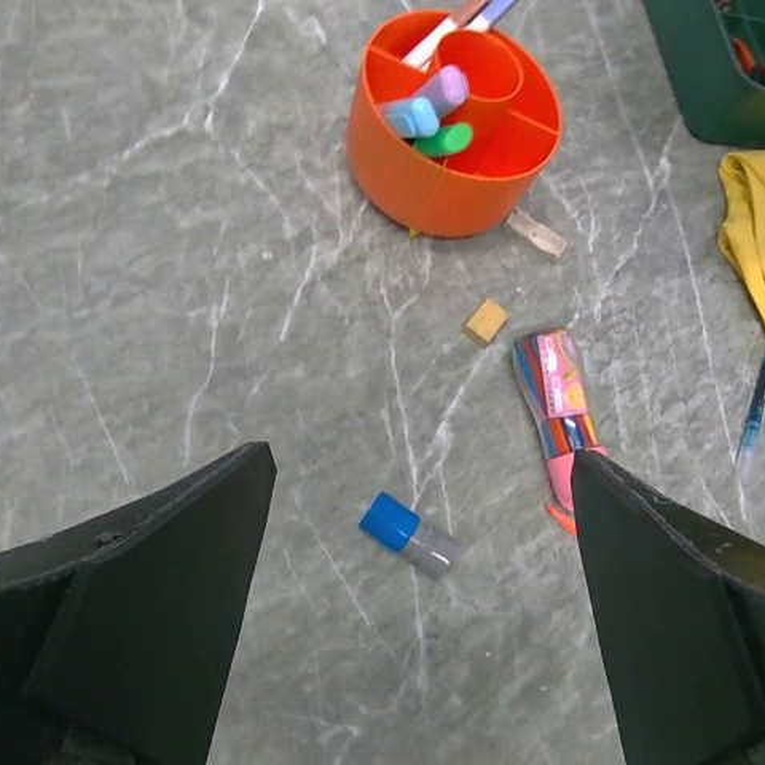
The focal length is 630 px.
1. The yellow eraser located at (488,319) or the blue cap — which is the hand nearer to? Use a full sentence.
The jaws are nearer to one of the yellow eraser located at (488,319) and the blue cap, namely the blue cap.
